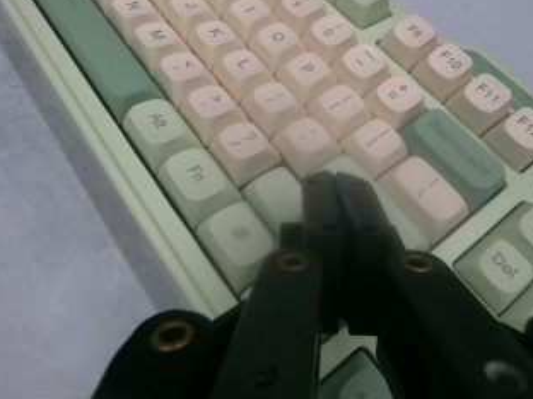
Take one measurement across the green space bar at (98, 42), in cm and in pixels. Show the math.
Real span ≈ 1.8 cm
Edges: (74, 59), (115, 31)
Apparent span = √((115 - 74)² + (59 - 31)²) = 50 px
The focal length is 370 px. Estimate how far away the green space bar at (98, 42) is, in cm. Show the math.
Depth = focal length × real span / apparent span = 370 × 1.8 / 50 = 13.3 cm
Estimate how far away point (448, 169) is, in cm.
12.1
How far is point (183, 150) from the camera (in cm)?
11.7
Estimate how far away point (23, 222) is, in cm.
12.4
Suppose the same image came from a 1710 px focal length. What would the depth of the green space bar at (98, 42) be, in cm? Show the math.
Depth = focal length × real span / apparent span = 1710 × 1.8 / 50 = 61.6 cm
